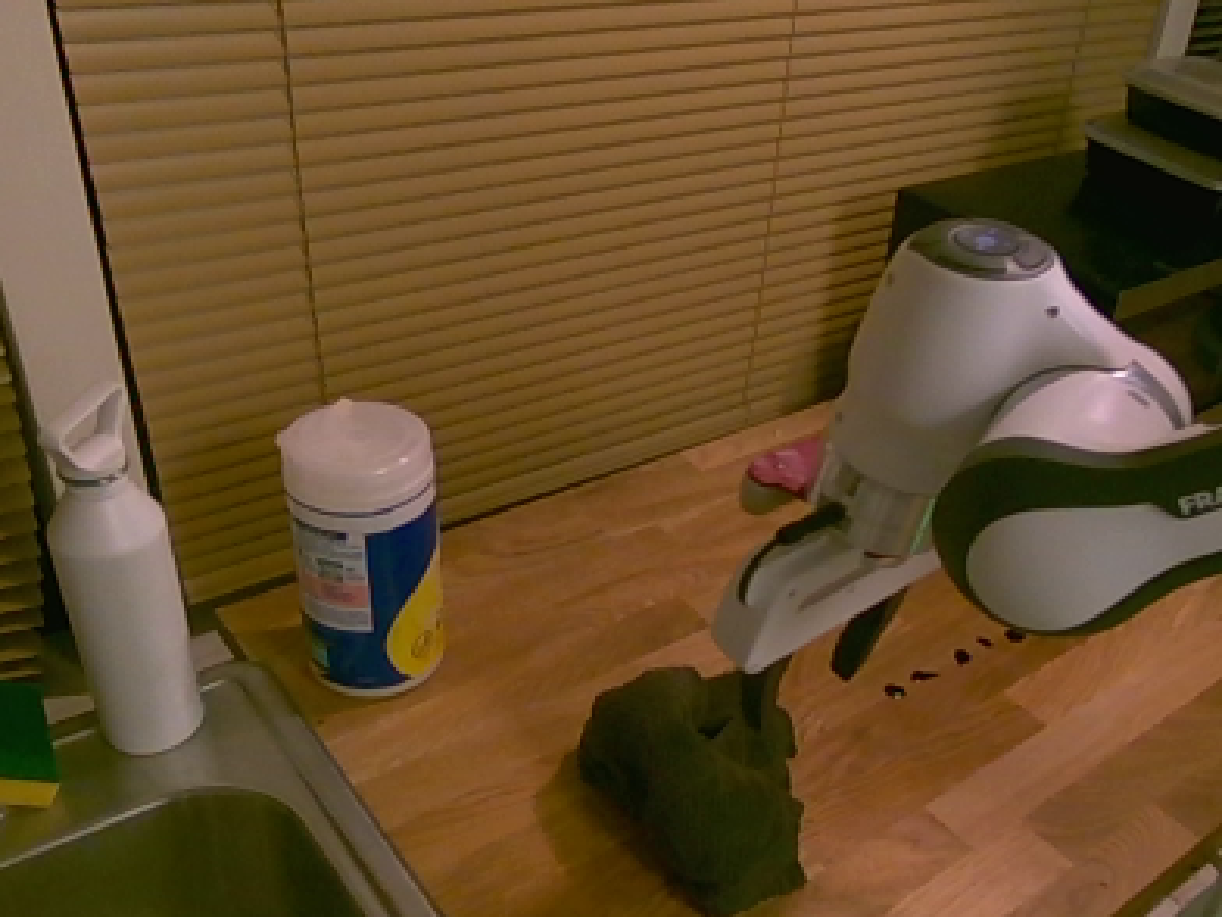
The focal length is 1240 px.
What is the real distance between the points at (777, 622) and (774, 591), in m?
0.026
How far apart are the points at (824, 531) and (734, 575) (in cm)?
5.6
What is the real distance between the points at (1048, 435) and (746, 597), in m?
0.193
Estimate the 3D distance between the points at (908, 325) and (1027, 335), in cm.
5.7
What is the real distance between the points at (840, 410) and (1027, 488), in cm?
15.6
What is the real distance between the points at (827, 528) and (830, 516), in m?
0.007
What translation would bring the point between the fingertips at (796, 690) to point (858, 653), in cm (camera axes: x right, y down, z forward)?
4.2, -2.5, 0.2
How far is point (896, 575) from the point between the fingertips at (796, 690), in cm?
12.1
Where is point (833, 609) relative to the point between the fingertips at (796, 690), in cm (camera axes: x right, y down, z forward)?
1.4, -6.3, -10.4
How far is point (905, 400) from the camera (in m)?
0.625
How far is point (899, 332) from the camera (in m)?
0.612
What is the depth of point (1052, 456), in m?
0.547
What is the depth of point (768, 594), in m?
0.673
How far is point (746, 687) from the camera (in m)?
0.787
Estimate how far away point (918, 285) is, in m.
0.601
